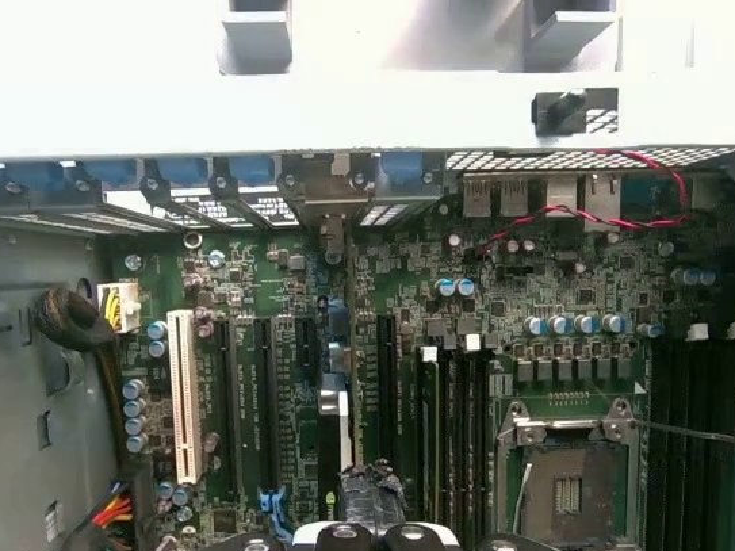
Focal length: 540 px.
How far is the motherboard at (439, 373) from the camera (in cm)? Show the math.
Real size ≈ 27.9 cm
Endpoints: (122, 358), (659, 384)
Size in pixels = √((659 − 122)² + (384 − 358)²) = 538 px
Distance from the camera = focal length × real size ÷ size in pixels = 540 × 27.9 ÷ 538 = 28.0 cm
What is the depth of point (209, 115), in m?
0.116
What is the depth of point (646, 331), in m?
0.270
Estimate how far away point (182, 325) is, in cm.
25.7
